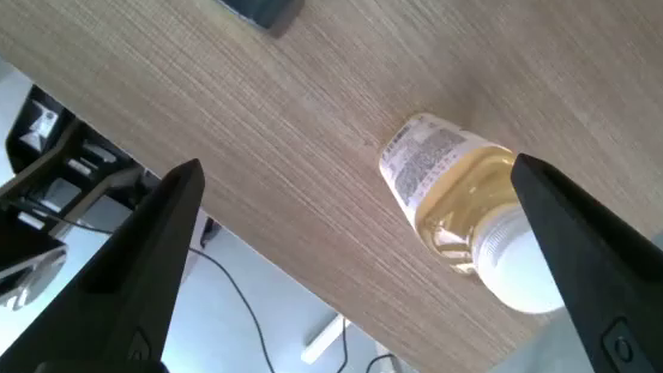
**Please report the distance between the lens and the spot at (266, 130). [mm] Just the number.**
300

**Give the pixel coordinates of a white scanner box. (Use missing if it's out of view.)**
missing

